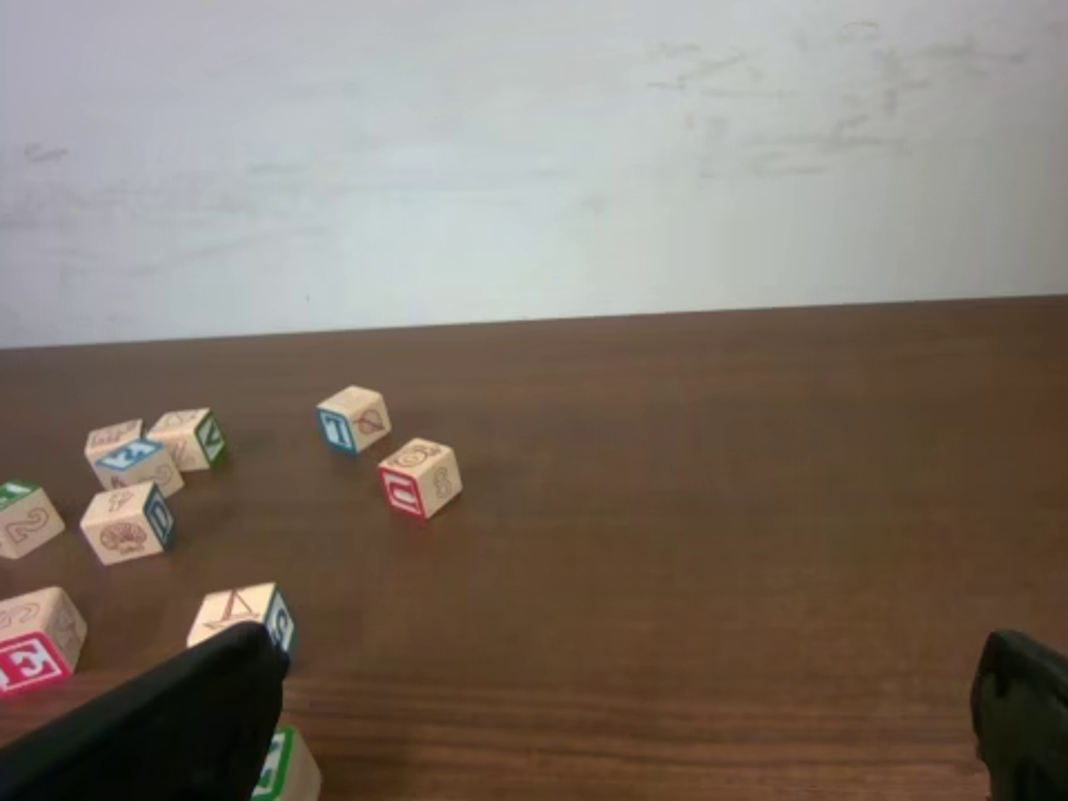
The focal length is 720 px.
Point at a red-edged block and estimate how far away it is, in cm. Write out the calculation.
Location: (30, 635)
Edge pixels: (12, 599), (39, 687)
Size in the image = sqrt((39 - 12)^2 + (687 - 599)^2) = 92 px
Actual size: about 4.1 cm
Distance from the camera = focal length * actual size / size in the image = 720 * 4.1 / 92 = 32.1 cm
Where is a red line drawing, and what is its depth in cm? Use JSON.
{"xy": [18, 530], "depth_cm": 40.2}
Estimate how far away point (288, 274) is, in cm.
63.6
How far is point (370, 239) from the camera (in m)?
0.614
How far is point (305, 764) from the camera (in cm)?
26.1
